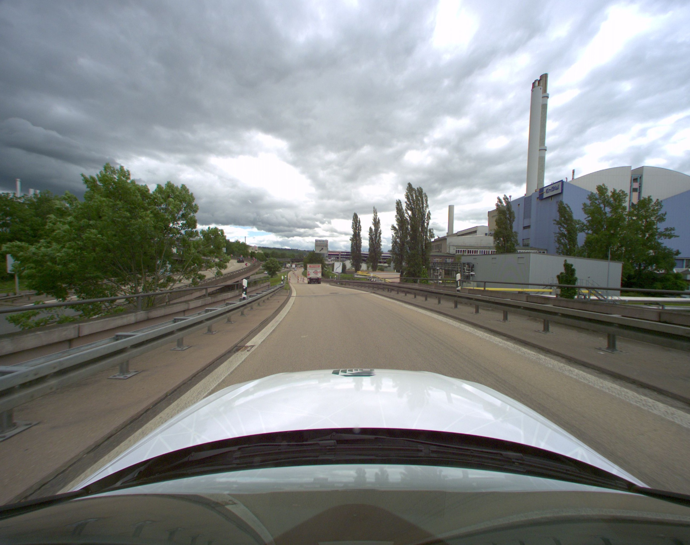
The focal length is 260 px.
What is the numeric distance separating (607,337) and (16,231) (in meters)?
95.3

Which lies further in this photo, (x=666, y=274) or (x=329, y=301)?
(x=666, y=274)

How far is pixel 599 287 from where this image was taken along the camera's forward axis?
220 inches

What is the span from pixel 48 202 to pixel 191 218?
274 feet

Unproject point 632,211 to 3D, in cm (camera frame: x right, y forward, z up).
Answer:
(5930, 5420, 1238)

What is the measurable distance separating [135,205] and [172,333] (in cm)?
824

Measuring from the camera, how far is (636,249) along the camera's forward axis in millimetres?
55883

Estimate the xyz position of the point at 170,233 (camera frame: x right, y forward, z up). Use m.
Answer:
(-8.31, 11.95, 1.69)

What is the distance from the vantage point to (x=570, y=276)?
3668 centimetres

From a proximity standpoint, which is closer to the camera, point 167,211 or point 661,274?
point 167,211

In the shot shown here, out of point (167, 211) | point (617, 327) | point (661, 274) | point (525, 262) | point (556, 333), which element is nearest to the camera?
point (617, 327)

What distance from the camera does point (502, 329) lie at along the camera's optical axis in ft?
19.8

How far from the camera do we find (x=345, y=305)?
472 inches

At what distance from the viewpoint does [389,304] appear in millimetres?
11760

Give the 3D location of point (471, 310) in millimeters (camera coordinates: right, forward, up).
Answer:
(4176, 8879, -1348)

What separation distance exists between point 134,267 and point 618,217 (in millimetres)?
79193

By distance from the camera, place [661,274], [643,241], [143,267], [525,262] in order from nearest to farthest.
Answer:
[143,267] → [525,262] → [643,241] → [661,274]

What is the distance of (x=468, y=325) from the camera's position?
6813 mm

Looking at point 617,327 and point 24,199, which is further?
point 24,199

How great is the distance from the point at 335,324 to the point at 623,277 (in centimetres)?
7963

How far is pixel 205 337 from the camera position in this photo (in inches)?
235

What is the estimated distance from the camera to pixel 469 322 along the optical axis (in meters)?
7.19

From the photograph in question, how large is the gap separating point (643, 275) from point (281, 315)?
9302cm
